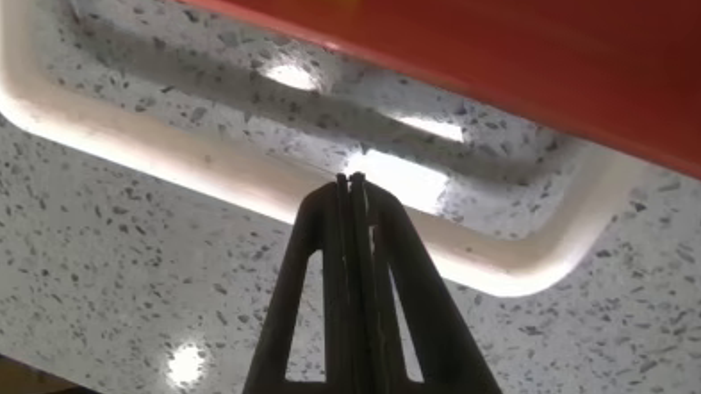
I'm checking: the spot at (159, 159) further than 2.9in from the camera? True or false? True
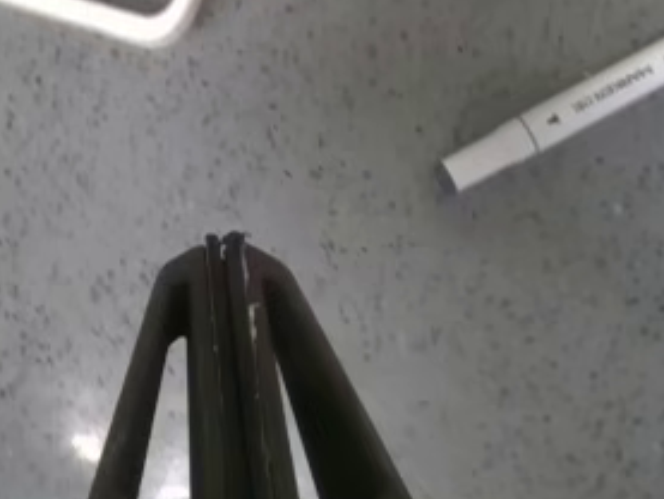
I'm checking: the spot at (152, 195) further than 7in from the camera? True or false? True
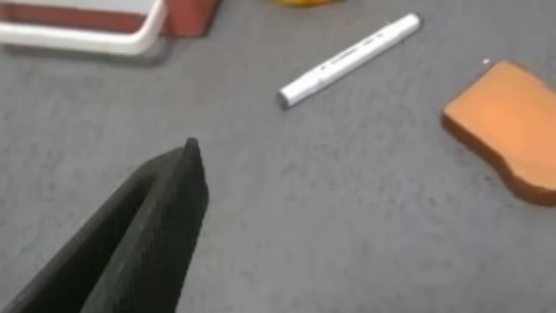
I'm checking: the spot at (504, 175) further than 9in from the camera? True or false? True
